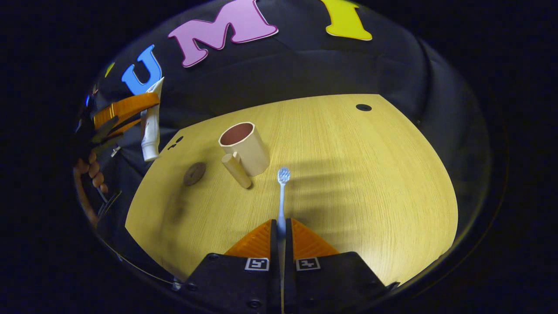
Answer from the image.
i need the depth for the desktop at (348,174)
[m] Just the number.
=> 0.239
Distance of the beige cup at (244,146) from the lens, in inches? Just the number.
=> 9.6
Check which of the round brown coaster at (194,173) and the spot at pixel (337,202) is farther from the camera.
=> round brown coaster at (194,173)
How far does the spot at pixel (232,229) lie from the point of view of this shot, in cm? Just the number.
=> 22.2
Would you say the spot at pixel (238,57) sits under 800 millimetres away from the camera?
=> yes
